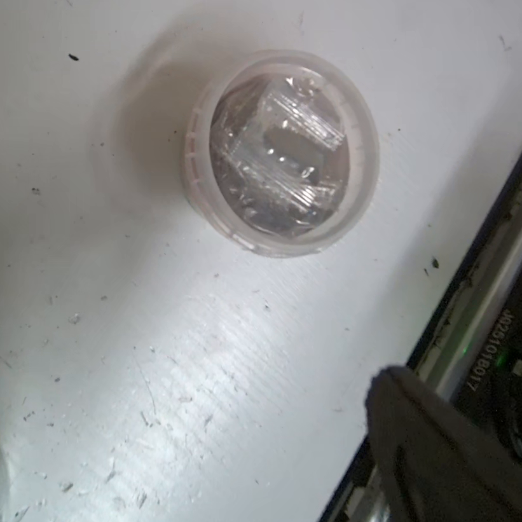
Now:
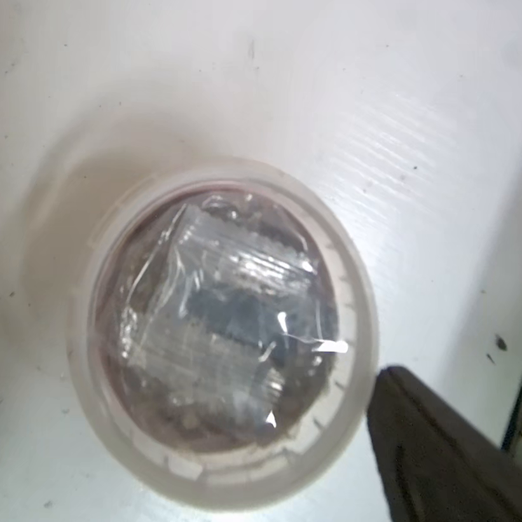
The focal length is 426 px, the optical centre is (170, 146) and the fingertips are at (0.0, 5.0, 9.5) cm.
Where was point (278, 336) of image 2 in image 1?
[315, 167]
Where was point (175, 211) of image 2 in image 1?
[262, 80]
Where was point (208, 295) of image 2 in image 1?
[278, 132]
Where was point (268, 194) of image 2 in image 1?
[322, 84]
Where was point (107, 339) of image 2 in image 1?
[214, 142]
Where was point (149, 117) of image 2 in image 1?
[217, 46]
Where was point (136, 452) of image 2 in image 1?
[216, 220]
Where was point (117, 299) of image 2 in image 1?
[222, 121]
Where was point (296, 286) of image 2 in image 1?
[330, 143]
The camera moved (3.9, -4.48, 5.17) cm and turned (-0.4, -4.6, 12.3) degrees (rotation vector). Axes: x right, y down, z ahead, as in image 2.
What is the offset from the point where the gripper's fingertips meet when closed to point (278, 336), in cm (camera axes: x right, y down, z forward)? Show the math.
Same point in image 1: (315, 167)
Lens distortion: small
With the camera's turn undone = (315, 167) rotated by (0.4, 4.6, -12.3) degrees = (355, 129)
Parallax in y = 129 - 336 = -207 px
Pixels from centre = 129 - 146 = -17 px
Depth = (focal length · move down - pixels from centre · move ahead) / parallax = (426 · (-4.48) - (-17) · 5.17) / (-207) = (-1908.48 - (-87.89)) / (-207) = -1820.59 / (-207) = 8.8 cm
Right of the camera ≈ 2.2 cm
Down from the camera ≈ 3.7 cm
Offset = (right, down, depth) - fingertips = (2.2, 3.7, 8.8) - (0.0, 5.0, 9.5) = (2.2, -1.3, -0.7) cm
Would the fingertips close on that exact spot? maybe
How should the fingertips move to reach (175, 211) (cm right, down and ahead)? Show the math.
Same point in image 1: (262, 80)
Lens distortion: small
With the camera's turn undone = (262, 80) rotated by (0.4, 4.6, -12.3) degrees = (281, 53)
Parallax in y = 53 - 211 = -158 px
Pixels from centre = 53 - 146 = -93 px
Depth = (focal length · move down - pixels from centre · move ahead) / parallax = (426 · (-4.48) - (-93) · 5.17) / (-158) = (-1908.48 - (-480.81)) / (-158) = -1427.67 / (-158) = 9.0 cm
Right of the camera = (x - centre x) · depth / focal length = (175 - 170) · 9.0 / 426 = 0.1 cm
Down from the camera = (y - centre y) · depth / focal length = (211 - 146) · 9.0 / 426 = 1.4 cm
Offset = (right, down, depth) - fingertips = (0.1, 1.4, 9.0) - (0.0, 5.0, 9.5) = (0.1, -3.6, -0.5) cm
Would the fingertips close on that exact spot? no
